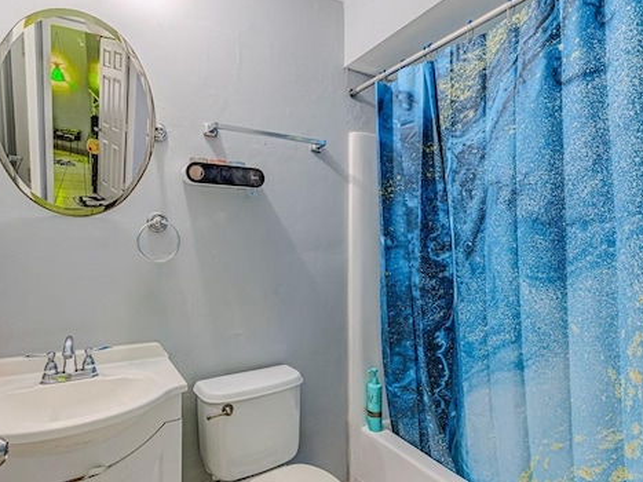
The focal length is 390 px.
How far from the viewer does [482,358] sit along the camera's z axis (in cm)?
136

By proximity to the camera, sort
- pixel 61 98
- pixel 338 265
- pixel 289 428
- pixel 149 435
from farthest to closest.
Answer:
pixel 338 265 > pixel 289 428 > pixel 61 98 > pixel 149 435

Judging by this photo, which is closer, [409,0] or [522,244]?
[522,244]

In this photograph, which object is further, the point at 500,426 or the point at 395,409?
the point at 395,409

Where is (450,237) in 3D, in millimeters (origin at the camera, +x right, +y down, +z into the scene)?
(476, -11, 1479)

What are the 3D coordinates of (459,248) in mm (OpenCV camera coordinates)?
(488, 28, 1426)

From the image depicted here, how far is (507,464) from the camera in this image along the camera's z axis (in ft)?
4.24

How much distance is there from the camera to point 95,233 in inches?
50.5

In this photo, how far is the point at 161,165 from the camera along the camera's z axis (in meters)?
1.39

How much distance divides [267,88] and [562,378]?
1455mm

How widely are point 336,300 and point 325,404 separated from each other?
0.47 meters

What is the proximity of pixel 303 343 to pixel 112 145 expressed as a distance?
1067mm

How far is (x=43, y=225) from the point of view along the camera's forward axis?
1.21 m

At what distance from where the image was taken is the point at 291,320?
1.67 m

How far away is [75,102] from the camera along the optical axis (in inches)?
50.3

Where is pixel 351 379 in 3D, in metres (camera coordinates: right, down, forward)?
(0.14, 0.65, 1.83)

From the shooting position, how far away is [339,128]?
182 cm

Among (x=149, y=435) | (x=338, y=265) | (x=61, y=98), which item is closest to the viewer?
(x=149, y=435)

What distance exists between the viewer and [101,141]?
132cm

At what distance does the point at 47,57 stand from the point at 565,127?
61.9 inches

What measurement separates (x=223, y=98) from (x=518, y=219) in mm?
1136

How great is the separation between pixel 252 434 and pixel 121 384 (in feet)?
1.61
